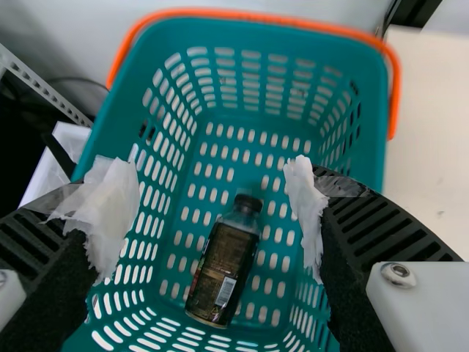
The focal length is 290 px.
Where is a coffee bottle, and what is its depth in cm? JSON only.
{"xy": [223, 270], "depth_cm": 34.6}
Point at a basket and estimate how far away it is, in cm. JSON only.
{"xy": [132, 67], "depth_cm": 29.8}
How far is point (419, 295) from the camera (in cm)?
6.2
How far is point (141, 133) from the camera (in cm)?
33.4
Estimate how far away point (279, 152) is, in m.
0.46
